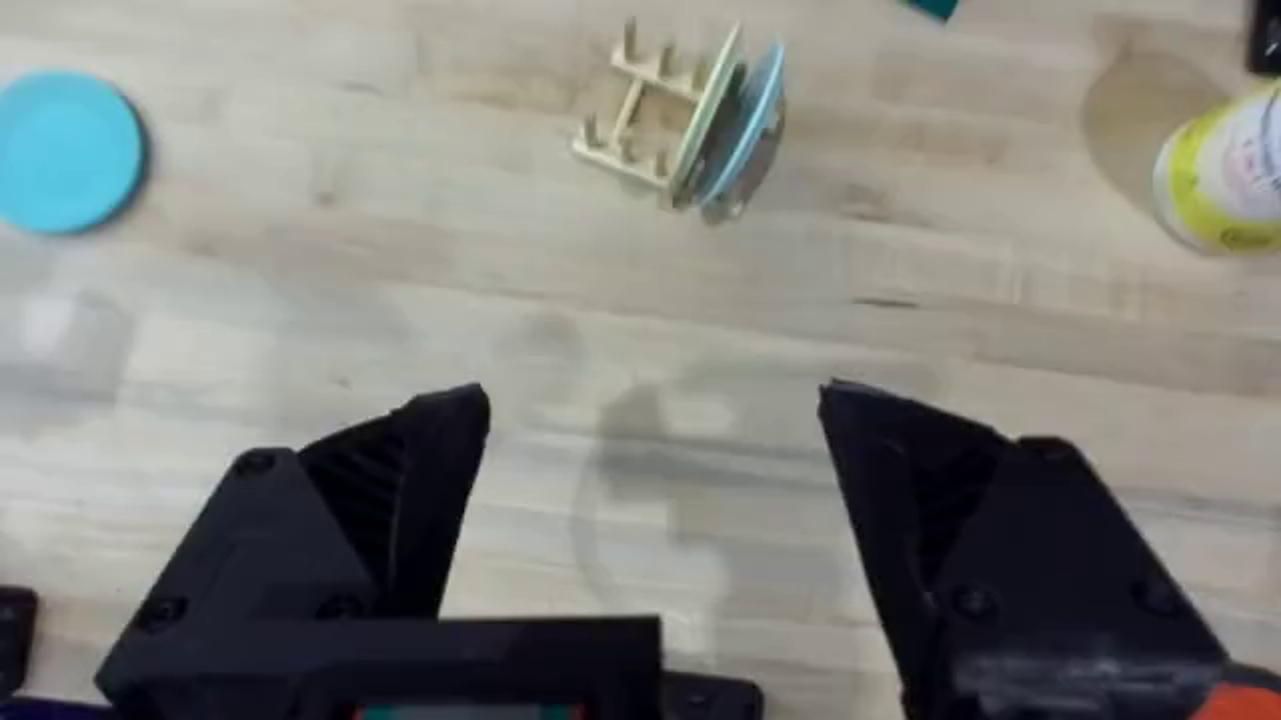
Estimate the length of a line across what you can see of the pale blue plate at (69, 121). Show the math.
Actual size ≈ 11.1 cm
Edges: (72, 75), (72, 231)
Size in the image = 231 - 75 = 156 px
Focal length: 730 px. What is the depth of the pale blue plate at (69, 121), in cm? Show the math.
Depth = focal length · actual size / size in the image = 730 · 11.1 / 156 = 51.9 cm
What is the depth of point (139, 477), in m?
0.50
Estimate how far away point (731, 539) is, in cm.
51.3
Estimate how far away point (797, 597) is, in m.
0.51
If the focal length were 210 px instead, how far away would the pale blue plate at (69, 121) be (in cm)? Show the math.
Depth = focal length · actual size / size in the image = 210 · 11.1 / 156 = 14.9 cm
